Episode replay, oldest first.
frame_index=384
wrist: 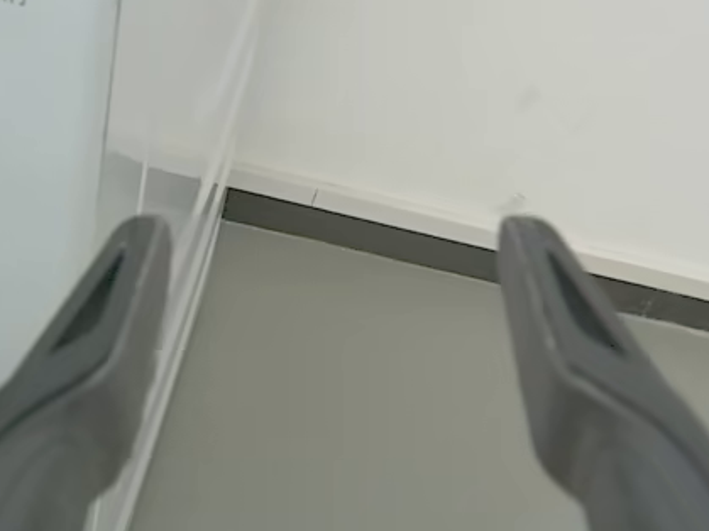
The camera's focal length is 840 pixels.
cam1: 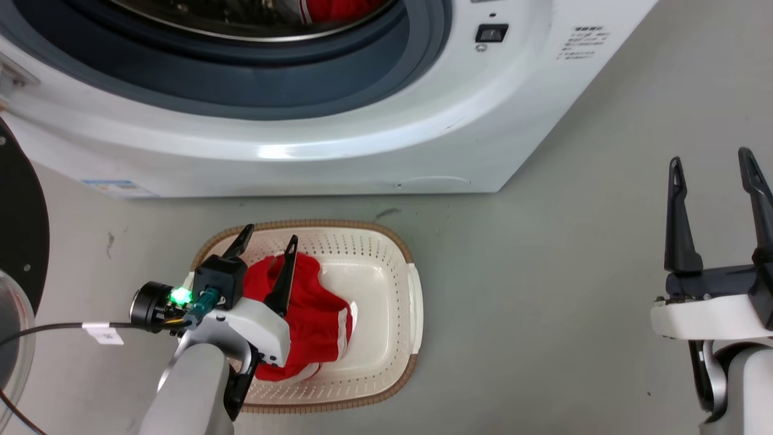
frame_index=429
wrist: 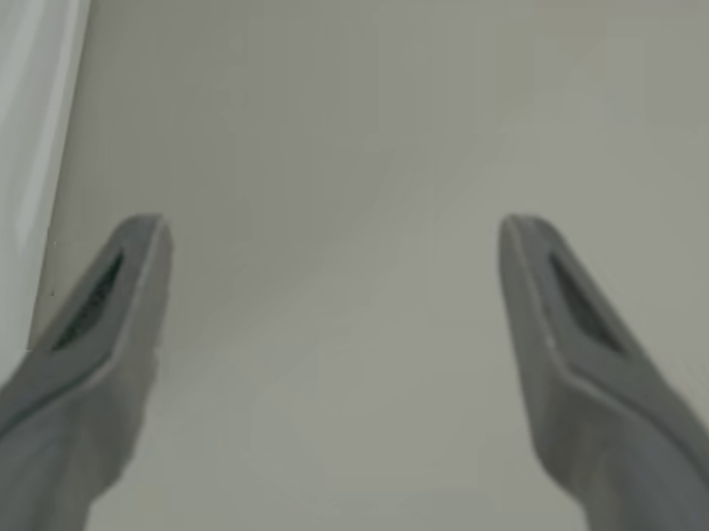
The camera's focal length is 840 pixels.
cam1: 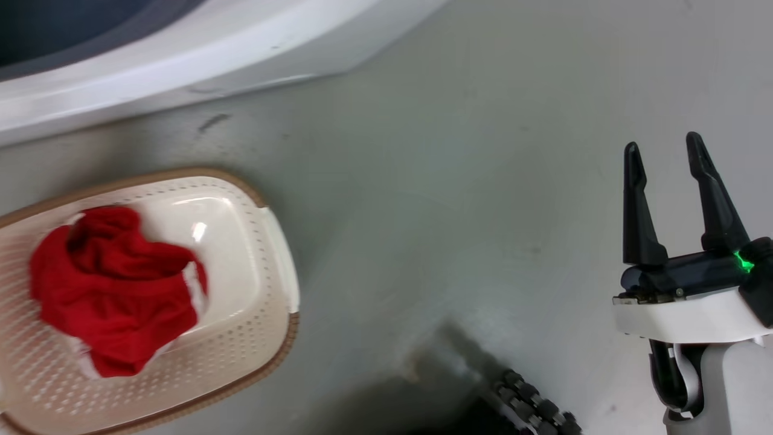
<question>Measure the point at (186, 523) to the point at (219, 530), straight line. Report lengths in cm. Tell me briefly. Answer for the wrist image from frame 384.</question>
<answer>Somewhere around 2.5cm.</answer>
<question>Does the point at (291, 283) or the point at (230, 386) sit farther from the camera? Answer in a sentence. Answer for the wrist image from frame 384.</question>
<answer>The point at (291, 283) sits farther back.</answer>
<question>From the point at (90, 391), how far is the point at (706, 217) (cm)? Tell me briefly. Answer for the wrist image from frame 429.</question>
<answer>67.0cm</answer>
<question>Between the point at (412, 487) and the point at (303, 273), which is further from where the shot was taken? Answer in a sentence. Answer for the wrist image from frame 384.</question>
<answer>The point at (303, 273), it's more distant.</answer>
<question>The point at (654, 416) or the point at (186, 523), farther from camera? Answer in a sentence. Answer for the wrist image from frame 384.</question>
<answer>I think the point at (186, 523).</answer>
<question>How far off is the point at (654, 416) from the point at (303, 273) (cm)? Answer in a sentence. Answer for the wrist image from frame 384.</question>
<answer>I'd say 83.1cm.</answer>
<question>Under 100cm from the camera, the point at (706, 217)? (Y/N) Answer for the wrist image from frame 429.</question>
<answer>Y</answer>
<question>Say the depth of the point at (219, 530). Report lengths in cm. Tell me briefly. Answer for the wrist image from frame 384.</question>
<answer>Somewhere near 64.0cm.</answer>
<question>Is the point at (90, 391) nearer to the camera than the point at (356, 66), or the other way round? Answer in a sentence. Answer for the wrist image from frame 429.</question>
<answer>The point at (90, 391) is in front.</answer>
